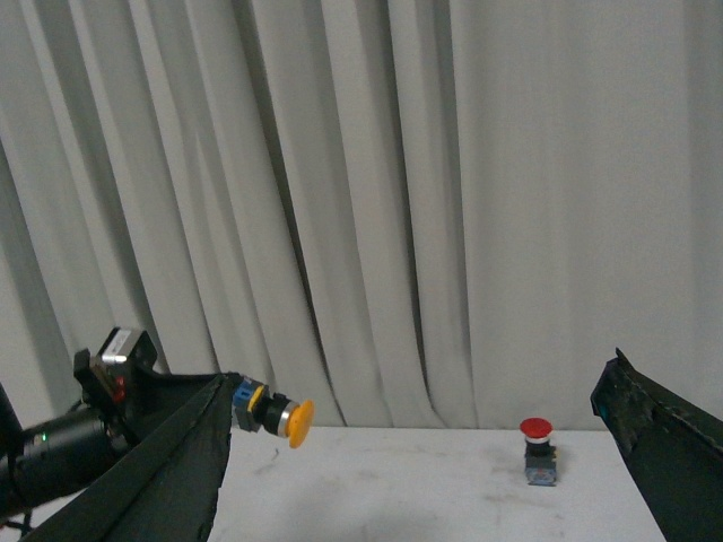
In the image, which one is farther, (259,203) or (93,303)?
(93,303)

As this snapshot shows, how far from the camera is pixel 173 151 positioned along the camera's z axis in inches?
27.55

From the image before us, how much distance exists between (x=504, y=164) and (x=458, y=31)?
0.536 feet

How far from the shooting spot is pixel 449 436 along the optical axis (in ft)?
2.27

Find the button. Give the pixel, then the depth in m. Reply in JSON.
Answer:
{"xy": [278, 416], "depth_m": 0.351}

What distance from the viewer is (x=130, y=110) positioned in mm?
718

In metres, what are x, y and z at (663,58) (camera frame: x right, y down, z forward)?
(0.315, -0.229, 0.466)

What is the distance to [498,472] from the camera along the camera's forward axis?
0.59 metres

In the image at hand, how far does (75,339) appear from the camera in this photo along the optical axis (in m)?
0.94

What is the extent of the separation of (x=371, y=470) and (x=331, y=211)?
1.241 feet

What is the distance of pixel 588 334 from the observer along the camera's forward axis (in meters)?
0.58

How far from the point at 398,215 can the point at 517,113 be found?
0.641ft

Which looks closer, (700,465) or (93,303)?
(700,465)

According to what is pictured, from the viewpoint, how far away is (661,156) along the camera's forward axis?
49.5 cm

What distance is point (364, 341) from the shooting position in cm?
70.1

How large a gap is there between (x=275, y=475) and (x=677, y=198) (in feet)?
2.13

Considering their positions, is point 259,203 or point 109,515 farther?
point 259,203

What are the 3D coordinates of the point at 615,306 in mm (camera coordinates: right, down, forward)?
(317, 38, 560)
